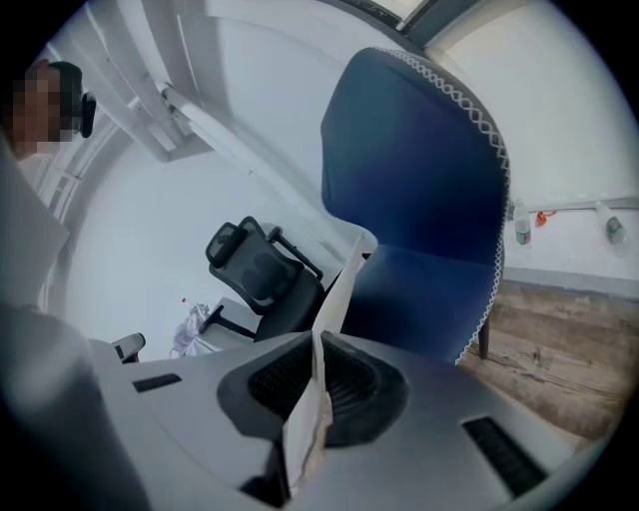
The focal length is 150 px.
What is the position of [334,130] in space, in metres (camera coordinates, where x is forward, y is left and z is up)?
(0.265, -0.035, 0.272)

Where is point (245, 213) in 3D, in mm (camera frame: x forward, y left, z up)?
(1070, 566, 342)

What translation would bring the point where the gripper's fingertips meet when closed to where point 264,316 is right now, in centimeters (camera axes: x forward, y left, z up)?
(82.8, 35.6, -34.3)

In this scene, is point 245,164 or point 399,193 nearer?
point 399,193

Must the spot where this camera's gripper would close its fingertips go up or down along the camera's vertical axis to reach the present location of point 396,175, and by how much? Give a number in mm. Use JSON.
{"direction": "up", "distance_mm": 182}

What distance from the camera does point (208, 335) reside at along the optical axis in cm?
58.0

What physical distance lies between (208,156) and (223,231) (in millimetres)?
711

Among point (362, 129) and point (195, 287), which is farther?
point (195, 287)

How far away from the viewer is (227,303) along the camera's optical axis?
0.974 m

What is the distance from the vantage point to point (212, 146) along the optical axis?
735 mm

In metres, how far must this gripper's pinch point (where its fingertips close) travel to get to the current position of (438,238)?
0.265

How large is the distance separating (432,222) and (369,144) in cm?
16.6

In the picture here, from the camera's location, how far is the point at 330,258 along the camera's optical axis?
1.295 metres

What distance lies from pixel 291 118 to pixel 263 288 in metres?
0.979

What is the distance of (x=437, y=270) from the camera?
24.9 cm

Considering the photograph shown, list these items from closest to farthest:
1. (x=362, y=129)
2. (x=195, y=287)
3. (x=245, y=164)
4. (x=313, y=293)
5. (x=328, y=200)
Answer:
1. (x=362, y=129)
2. (x=328, y=200)
3. (x=313, y=293)
4. (x=245, y=164)
5. (x=195, y=287)

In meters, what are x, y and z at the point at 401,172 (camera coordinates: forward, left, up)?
(0.191, -0.124, 0.128)

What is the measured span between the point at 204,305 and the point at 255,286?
0.344 meters

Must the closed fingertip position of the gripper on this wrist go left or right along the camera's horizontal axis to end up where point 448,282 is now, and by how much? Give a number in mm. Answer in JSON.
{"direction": "right", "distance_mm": 237}

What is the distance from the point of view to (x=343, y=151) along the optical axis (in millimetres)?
277

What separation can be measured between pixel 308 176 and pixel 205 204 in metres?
0.829

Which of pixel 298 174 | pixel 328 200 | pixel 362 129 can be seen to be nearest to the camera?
pixel 362 129

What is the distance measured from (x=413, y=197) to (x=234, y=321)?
3.206 ft

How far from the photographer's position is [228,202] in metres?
1.024

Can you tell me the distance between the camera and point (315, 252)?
1.252 m

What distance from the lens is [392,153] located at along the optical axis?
0.590ft

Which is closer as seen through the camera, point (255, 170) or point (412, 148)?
point (412, 148)
